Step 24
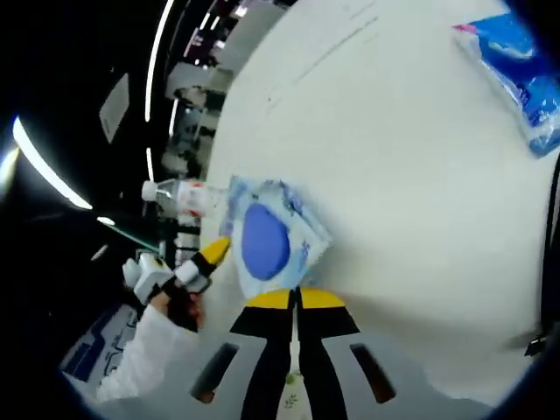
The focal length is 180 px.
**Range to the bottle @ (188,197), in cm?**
Roughly 26.6 cm

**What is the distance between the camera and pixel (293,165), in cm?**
Roughly 20.6 cm

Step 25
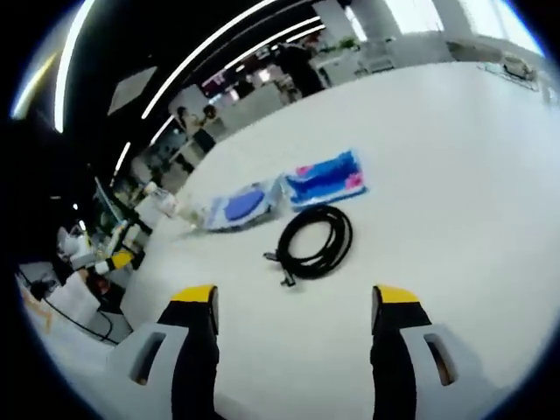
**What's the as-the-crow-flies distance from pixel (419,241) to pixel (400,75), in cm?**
Roughly 79.0 cm

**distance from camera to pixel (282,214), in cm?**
Roughly 32.3 cm

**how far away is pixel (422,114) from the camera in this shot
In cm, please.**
Roughly 31.3 cm

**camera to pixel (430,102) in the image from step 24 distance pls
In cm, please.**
Roughly 8.4 cm

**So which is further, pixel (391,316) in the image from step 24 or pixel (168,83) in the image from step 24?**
Pixel (168,83) in the image from step 24

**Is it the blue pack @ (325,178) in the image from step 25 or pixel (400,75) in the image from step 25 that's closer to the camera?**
The blue pack @ (325,178) in the image from step 25

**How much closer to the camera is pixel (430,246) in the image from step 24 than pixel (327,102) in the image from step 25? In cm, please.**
57.0 cm

